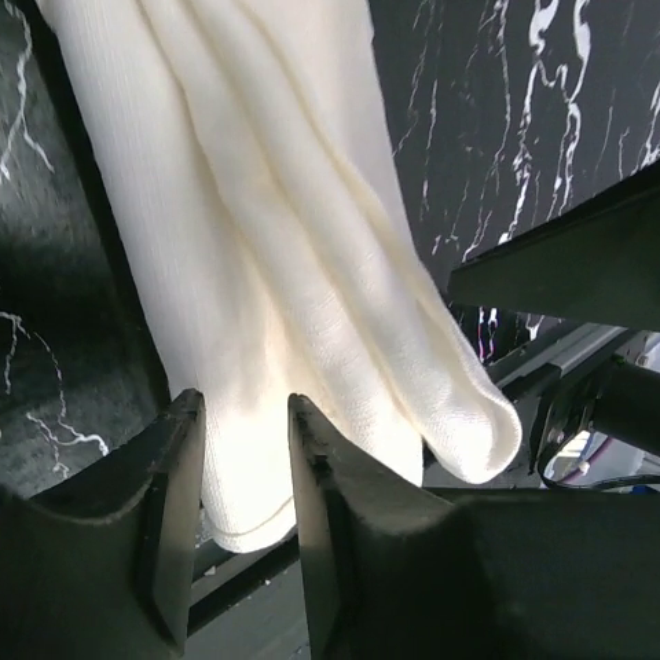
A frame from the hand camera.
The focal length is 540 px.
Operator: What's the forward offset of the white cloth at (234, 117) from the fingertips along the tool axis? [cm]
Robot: 4
